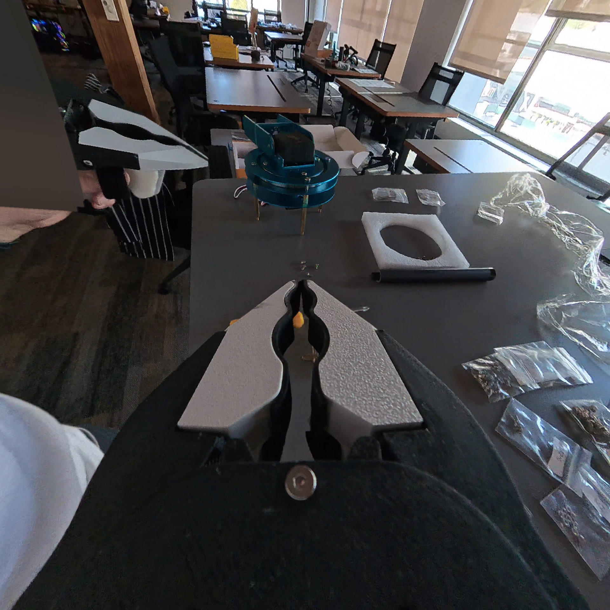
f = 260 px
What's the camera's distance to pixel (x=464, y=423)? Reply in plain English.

Maybe 6 centimeters.

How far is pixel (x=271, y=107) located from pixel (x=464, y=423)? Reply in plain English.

Approximately 238 centimeters.

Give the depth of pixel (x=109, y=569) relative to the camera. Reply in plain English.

Approximately 4 centimeters.

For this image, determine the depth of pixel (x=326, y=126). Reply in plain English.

The camera is 137 centimeters from pixel (x=326, y=126).

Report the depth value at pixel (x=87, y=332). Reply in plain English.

The depth is 142 centimeters.

